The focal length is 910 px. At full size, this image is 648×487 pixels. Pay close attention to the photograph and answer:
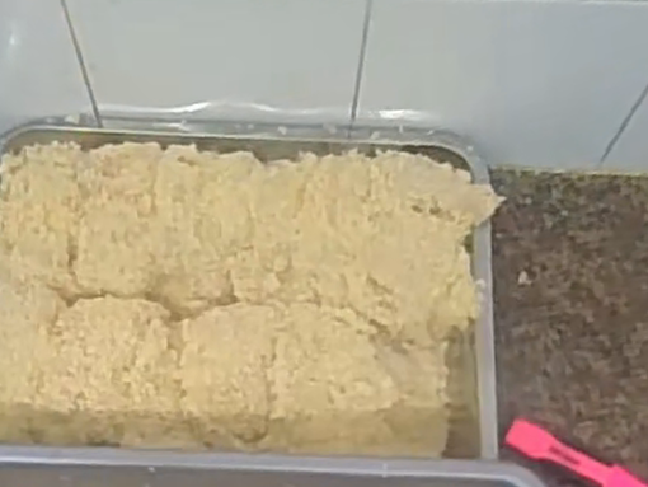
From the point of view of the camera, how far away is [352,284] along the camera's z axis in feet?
2.17

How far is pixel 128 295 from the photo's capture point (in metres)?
0.65

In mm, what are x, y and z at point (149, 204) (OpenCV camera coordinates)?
(-132, -30, 684)

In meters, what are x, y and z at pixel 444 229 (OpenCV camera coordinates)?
(0.086, -0.010, 0.680)

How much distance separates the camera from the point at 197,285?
66.8 centimetres

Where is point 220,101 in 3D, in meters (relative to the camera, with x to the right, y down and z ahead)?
(-0.084, -0.115, 0.737)

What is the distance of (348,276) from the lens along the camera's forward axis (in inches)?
26.11

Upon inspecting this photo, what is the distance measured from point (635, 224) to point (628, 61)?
5.05 inches

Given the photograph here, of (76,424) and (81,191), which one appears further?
(81,191)

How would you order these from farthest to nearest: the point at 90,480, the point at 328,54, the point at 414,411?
the point at 328,54, the point at 414,411, the point at 90,480

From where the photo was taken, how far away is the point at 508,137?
77.0cm

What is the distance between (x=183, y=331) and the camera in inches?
25.04

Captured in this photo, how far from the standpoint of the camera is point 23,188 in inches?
26.95

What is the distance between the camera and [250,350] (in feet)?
2.07

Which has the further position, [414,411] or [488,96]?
[488,96]

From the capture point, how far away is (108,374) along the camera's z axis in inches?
24.30

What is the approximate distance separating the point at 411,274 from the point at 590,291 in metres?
0.16

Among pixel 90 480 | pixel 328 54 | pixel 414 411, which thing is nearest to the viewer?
pixel 90 480

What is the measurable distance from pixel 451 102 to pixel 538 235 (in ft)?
0.42

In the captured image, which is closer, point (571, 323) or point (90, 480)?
point (90, 480)

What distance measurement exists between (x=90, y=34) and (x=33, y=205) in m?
0.14

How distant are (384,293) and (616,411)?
7.54 inches

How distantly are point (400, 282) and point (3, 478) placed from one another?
0.30 metres
